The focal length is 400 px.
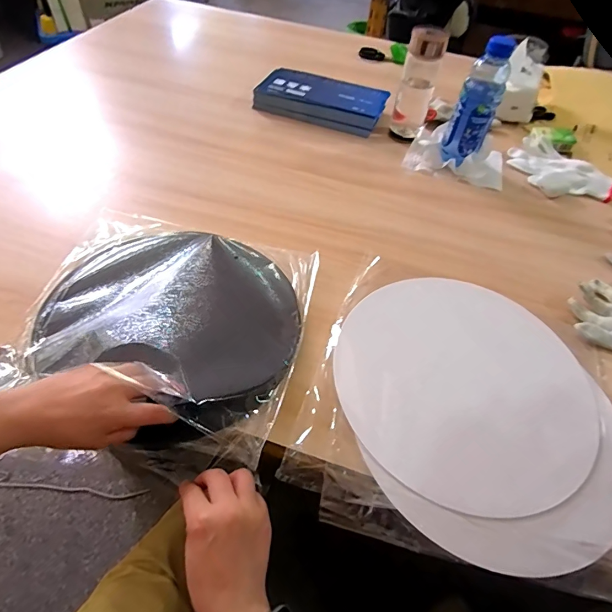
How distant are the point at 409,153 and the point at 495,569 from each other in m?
0.685

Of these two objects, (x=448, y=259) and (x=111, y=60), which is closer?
(x=448, y=259)

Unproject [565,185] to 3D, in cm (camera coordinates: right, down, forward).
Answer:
(47.7, -22.2, 73.9)

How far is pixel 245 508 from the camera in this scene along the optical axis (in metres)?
0.339

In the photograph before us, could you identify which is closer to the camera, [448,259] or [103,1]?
[448,259]

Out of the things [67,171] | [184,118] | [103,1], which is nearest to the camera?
[67,171]

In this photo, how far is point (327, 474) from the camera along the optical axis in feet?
1.314

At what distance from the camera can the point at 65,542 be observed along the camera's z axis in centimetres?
100.4

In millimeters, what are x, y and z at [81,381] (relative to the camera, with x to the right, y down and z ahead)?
(-197, 66, 353)

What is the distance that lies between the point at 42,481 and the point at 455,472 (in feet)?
3.738

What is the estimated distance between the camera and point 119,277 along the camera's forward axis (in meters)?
0.523

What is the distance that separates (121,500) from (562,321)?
110.8 centimetres

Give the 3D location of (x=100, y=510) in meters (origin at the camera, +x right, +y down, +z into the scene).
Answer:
(-0.540, 0.535, 1.053)

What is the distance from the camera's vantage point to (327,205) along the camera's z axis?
0.694 m

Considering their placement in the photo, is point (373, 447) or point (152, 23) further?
point (152, 23)

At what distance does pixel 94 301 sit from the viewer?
0.495 meters

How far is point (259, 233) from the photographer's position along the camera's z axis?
63.9 cm

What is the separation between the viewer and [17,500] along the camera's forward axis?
3.469 feet

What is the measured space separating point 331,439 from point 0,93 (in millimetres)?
937

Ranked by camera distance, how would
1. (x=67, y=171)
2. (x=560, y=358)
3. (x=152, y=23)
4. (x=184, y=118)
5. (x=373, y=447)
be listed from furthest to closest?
(x=152, y=23), (x=184, y=118), (x=67, y=171), (x=560, y=358), (x=373, y=447)

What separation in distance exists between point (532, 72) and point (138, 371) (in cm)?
100.4

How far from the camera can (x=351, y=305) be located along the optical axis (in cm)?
54.2

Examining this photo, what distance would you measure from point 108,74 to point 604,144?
3.472ft
